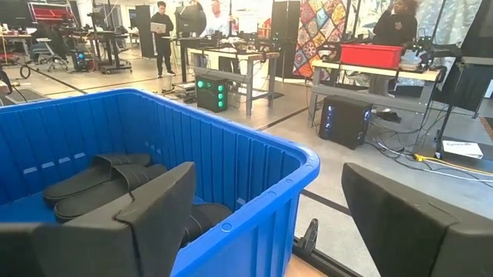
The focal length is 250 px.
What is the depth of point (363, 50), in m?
2.57
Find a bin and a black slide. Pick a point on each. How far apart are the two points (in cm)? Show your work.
Bin: at (365, 55), depth ≈ 256.5 cm
Black slide: at (131, 175), depth ≈ 51.9 cm
Gap in the image plane ≈ 176.1 cm
Depth gap = 256.5 - 51.9 = 204.6 cm
Distance = sqrt(gap in the image plane^2 + depth gap^2) = sqrt(176.1^2 + 204.6^2) = 269.9 cm
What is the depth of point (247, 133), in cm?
39.8
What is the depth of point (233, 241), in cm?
20.5
